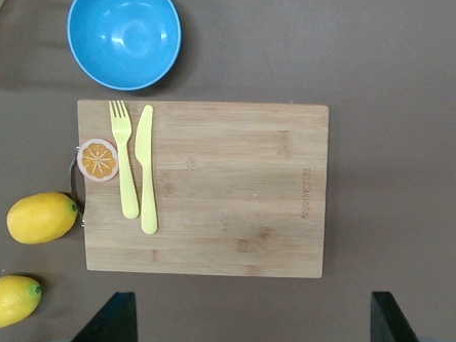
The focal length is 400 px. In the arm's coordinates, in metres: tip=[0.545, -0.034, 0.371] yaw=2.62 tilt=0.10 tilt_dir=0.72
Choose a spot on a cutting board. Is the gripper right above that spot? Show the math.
Cutting board: pixel (240, 166)
Spot straight below the gripper: (280, 147)
Error right in the image ≈ -0.053 m
Error up in the image ≈ -0.025 m
Image right, in the arm's axes = (cos(yaw), sin(yaw)) = (cos(2.62), sin(2.62)) = (-0.867, 0.498)
Image up, in the arm's axes = (-sin(yaw), cos(yaw)) = (-0.498, -0.867)
Move = error right * image right + error up * image up = -0.053 * (-0.867, 0.498) + (-0.025) * (-0.498, -0.867) = (0.058, -0.005) m
Goal = tip + move = (0.545, -0.034) + (0.058, -0.005) = (0.603, -0.039) m
Length of the move = sqrt(0.058^2 + (-0.005)^2) = 0.058 m
Lined up (within 0.02 m)? 0.058 >= 0.02, so no
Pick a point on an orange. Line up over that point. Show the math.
Orange: pixel (97, 155)
Spot straight below the gripper: (280, 147)
Error right in the image ≈ -0.242 m
Error up in the image ≈ -0.006 m
Image right, in the arm's axes = (cos(yaw), sin(yaw)) = (cos(2.62), sin(2.62)) = (-0.867, 0.498)
Image up, in the arm's axes = (-sin(yaw), cos(yaw)) = (-0.498, -0.867)
Move = error right * image right + error up * image up = -0.242 * (-0.867, 0.498) + (-0.006) * (-0.498, -0.867) = (0.213, -0.115) m
Goal = tip + move = (0.545, -0.034) + (0.213, -0.115) = (0.758, -0.149) m
Length of the move = sqrt(0.213^2 + (-0.115)^2) = 0.242 m
Lined up to begin with (within 0.02 m)? 0.242 >= 0.02, so no
